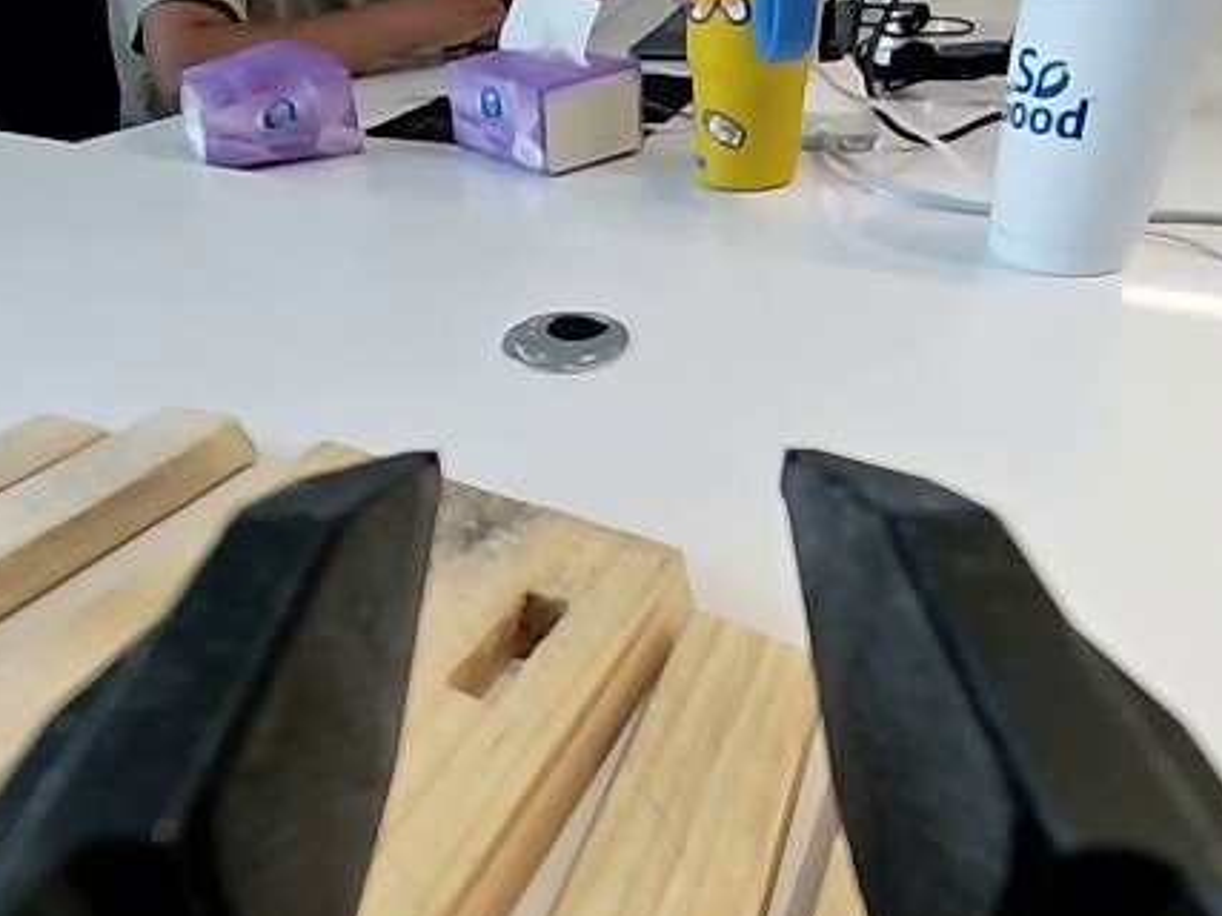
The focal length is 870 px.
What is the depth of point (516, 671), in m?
0.217
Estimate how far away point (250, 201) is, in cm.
58.7
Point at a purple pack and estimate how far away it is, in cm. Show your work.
Pixel: (276, 104)
Endpoints: (184, 118), (353, 92)
Size in pixels = sqrt((353 - 184)^2 + (118 - 92)^2) = 171 px
True size ≈ 12.5 cm
Depth = focal length * true size / size in pixels = 870 * 12.5 / 171 = 63.6 cm
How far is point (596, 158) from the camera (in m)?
0.631
